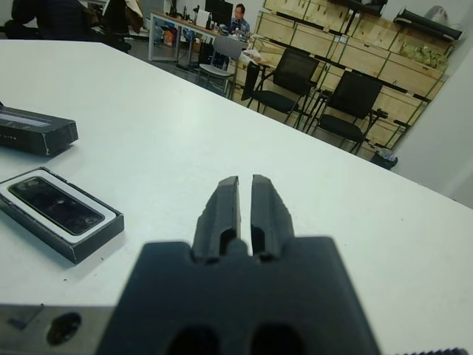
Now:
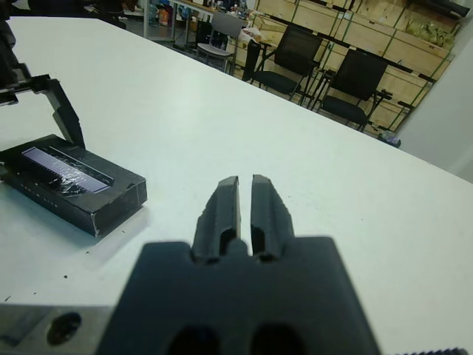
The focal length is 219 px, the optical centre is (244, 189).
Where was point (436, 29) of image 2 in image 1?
[429, 51]
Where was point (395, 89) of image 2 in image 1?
[391, 109]
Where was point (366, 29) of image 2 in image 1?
[362, 52]
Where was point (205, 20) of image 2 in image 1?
[207, 42]
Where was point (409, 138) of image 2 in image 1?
[405, 156]
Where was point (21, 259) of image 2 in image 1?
[4, 288]
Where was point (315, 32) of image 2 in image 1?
[312, 55]
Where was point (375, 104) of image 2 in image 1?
[371, 122]
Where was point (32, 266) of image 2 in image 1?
[14, 295]
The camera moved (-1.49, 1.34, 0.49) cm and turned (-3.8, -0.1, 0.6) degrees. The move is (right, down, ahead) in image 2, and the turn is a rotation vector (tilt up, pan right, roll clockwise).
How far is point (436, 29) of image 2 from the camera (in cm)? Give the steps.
In image 1: (429, 51)
Lens distortion: too large to triangulate
Depth ~ 252.3 cm
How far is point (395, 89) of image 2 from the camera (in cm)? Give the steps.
In image 1: (391, 109)
Lens distortion: small
With the camera's turn undone = (391, 109) rotated by (3.8, 0.1, -0.6) degrees = (395, 90)
Disparity in y = 90 - 89 = 1 px, too small to triangulate
Depth ~ 270.2 cm
